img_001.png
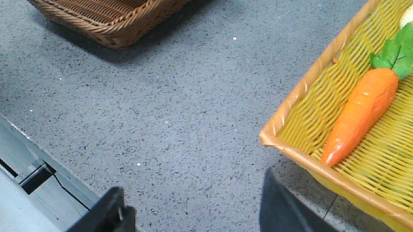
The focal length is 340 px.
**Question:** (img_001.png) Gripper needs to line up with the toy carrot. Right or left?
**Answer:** Right.

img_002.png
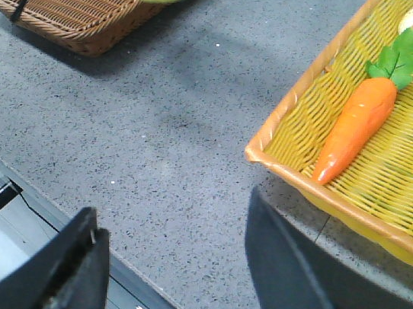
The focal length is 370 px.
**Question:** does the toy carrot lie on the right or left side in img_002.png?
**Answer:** Right.

